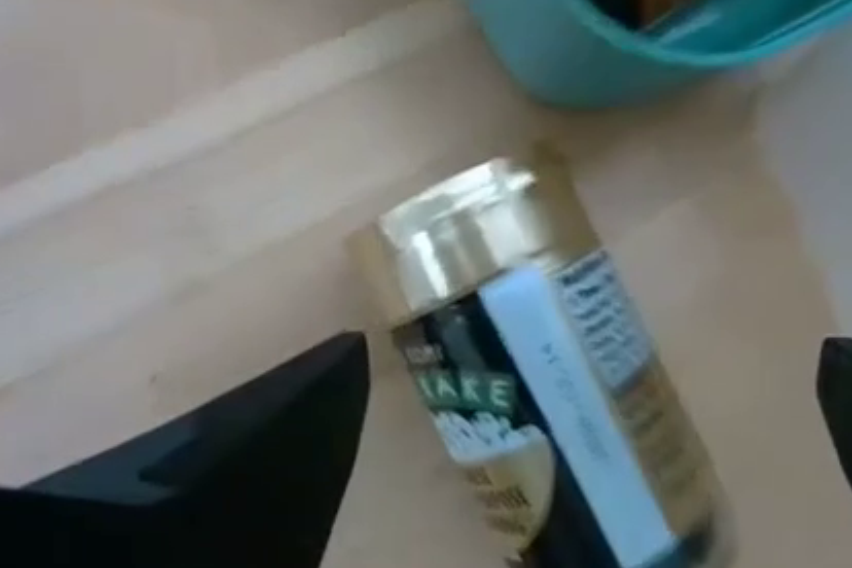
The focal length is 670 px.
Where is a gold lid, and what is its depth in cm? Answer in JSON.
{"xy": [494, 221], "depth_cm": 14.5}
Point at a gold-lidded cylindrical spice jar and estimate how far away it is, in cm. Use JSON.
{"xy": [521, 338], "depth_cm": 14.3}
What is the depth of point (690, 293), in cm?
22.0
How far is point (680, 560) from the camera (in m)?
0.15
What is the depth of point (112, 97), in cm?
18.2
